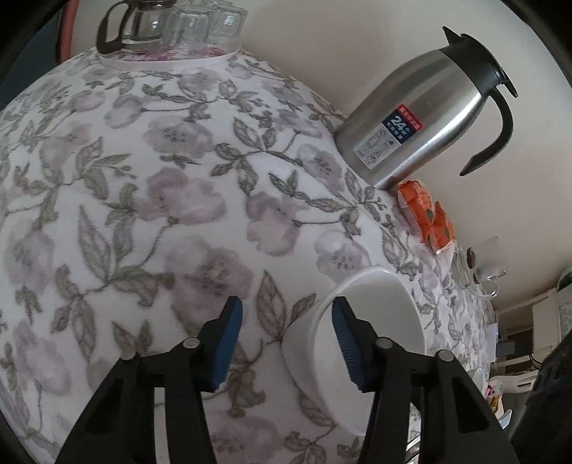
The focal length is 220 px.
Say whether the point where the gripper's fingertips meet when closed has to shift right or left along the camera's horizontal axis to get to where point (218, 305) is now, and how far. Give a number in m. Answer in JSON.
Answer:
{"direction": "left", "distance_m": 0.046}

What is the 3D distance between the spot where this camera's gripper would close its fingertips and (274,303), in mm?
37

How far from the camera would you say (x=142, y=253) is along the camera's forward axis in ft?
0.433

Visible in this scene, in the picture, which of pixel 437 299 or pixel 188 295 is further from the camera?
pixel 437 299

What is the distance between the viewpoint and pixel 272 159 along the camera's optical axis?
215mm

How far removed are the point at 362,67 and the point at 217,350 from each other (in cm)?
44.3

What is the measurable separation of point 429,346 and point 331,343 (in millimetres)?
187

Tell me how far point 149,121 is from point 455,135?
36.2 centimetres

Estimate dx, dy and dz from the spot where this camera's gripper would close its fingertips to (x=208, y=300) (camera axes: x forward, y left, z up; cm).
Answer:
(1.3, 5.3, -0.4)

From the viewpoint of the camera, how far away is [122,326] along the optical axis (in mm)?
109

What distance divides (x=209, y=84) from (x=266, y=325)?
0.297 metres

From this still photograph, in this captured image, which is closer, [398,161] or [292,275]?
[292,275]

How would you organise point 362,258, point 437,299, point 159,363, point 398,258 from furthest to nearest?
point 437,299, point 398,258, point 362,258, point 159,363

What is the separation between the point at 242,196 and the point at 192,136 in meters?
0.085

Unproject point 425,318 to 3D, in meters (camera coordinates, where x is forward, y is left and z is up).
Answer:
(0.248, -0.195, -0.102)

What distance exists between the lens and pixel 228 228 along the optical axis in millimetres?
170

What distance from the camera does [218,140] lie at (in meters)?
0.196

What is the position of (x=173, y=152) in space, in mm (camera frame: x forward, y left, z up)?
(169, 101, 84)

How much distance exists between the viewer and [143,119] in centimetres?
16.4

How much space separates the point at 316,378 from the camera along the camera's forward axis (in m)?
0.094

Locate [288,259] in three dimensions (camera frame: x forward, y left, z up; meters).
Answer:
(0.185, -0.003, -0.012)

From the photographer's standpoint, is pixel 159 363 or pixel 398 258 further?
pixel 398 258

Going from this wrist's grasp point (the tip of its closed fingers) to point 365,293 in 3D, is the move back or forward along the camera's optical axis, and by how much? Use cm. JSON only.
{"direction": "forward", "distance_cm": 2.7}

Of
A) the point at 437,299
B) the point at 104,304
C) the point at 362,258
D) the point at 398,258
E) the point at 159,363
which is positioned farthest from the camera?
the point at 437,299

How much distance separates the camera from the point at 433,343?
9.54 inches

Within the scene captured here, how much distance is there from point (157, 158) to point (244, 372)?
0.621 feet

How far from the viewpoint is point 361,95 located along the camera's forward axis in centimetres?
32.0
